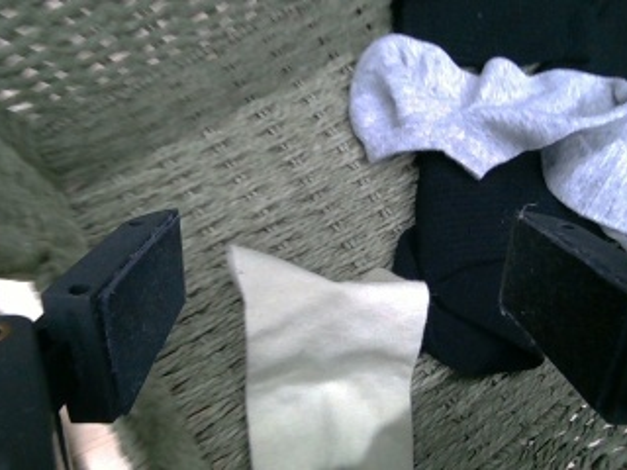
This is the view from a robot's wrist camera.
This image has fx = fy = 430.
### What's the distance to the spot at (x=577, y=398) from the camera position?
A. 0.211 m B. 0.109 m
A

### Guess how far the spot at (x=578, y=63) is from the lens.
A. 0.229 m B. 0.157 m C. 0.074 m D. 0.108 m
A

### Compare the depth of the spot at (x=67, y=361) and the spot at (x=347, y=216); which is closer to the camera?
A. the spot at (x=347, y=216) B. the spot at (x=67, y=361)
B

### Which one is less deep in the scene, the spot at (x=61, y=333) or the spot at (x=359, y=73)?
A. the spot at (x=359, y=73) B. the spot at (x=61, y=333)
B

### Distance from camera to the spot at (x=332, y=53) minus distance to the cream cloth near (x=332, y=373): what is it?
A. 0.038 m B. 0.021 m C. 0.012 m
A

